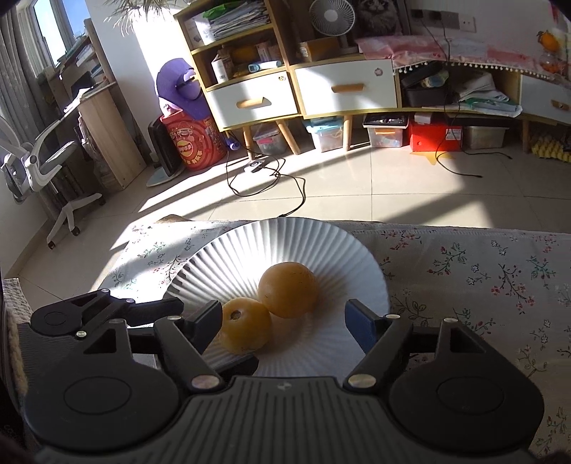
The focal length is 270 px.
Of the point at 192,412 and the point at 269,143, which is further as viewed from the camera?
the point at 269,143

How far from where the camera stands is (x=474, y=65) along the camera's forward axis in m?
0.60

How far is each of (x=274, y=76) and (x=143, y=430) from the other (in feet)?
3.45

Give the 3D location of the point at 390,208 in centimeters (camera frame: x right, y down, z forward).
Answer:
(32.8, -10.4, 75.9)

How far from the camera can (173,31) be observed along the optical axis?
95.4cm

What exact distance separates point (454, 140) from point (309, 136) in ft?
2.10

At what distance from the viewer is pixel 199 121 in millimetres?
1157

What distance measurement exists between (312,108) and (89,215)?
1.55 m

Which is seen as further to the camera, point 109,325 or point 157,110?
point 157,110

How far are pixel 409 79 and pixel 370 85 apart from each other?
0.15 m

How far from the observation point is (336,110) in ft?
2.99

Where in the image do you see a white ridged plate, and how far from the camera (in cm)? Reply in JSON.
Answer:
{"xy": [228, 260], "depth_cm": 27.6}

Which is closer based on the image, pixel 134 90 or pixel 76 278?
pixel 76 278

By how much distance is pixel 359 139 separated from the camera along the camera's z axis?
105.1 cm

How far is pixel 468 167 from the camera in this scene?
79.1 centimetres

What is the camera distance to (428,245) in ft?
0.82

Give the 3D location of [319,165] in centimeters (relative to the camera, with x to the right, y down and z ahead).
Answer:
(14.8, -30.8, 103.0)

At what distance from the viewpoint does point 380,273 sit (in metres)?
0.20

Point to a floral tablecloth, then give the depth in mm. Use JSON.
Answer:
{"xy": [481, 278], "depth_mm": 204}
